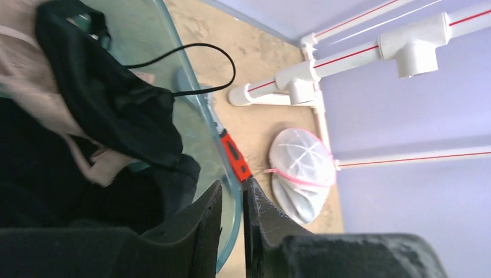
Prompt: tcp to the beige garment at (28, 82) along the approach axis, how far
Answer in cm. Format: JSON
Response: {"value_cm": 7.1}

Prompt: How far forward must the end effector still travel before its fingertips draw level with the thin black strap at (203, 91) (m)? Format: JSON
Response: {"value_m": 0.168}

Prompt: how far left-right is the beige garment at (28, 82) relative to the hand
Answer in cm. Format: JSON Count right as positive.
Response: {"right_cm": -15.3}

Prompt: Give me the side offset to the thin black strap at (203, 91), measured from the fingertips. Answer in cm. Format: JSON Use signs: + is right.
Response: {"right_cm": -4.8}

